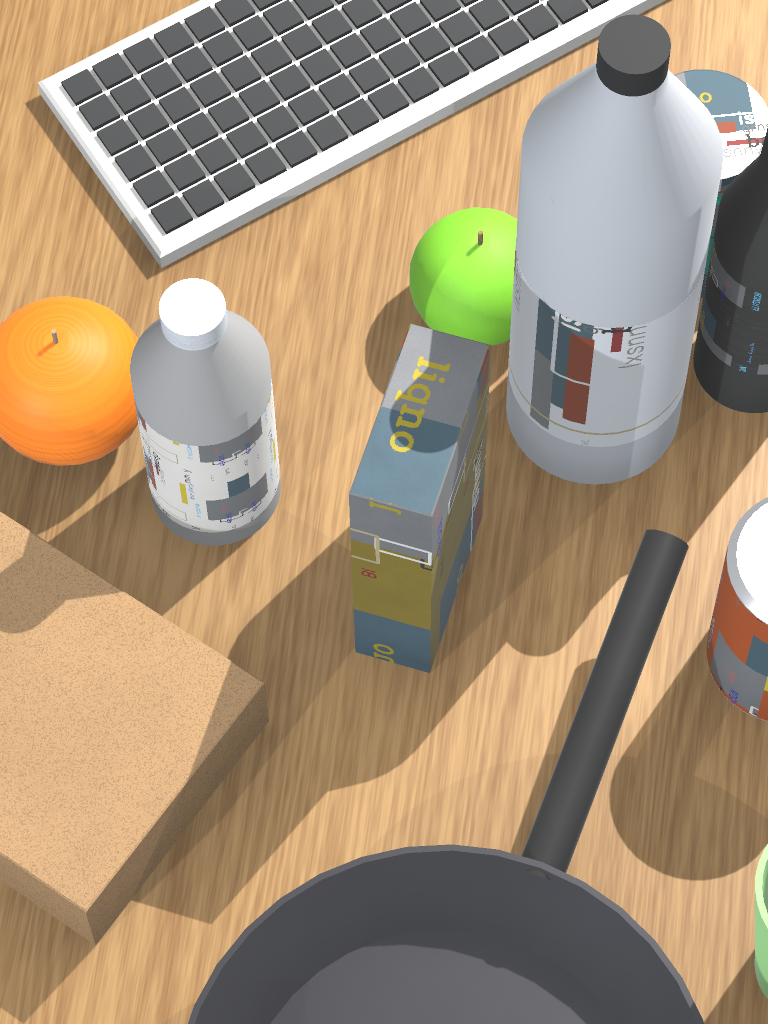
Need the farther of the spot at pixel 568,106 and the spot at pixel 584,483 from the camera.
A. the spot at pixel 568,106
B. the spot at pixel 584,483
B
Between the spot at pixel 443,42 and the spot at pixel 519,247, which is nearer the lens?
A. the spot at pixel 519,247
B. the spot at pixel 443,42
A
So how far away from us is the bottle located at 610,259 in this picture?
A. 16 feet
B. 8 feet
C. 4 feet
C
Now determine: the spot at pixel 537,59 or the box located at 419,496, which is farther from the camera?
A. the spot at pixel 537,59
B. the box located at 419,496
A
